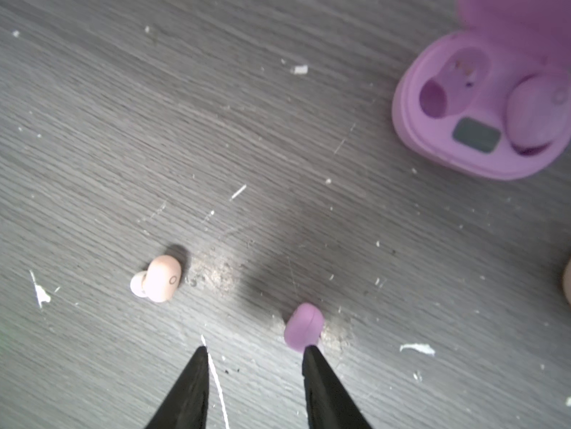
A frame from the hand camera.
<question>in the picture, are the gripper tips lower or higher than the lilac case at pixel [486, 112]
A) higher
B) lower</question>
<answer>B) lower</answer>
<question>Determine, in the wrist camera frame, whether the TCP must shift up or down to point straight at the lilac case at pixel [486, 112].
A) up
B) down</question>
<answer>A) up</answer>
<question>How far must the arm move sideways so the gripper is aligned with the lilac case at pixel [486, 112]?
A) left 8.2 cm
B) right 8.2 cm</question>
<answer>B) right 8.2 cm</answer>
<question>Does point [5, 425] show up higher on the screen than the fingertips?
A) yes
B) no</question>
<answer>B) no</answer>
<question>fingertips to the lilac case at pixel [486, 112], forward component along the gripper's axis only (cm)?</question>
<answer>3.0 cm</answer>
